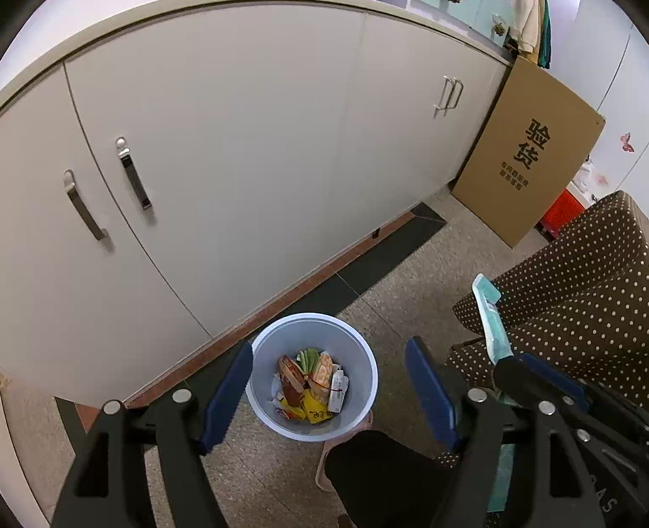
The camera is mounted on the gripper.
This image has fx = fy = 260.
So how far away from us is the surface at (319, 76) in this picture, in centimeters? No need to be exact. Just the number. 30
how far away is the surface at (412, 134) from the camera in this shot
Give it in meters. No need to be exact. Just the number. 0.59
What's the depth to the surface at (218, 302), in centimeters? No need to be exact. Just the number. 54
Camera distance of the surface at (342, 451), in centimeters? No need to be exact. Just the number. 45
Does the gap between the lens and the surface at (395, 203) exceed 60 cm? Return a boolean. True
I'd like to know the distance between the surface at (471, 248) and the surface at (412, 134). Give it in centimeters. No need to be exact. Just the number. 64
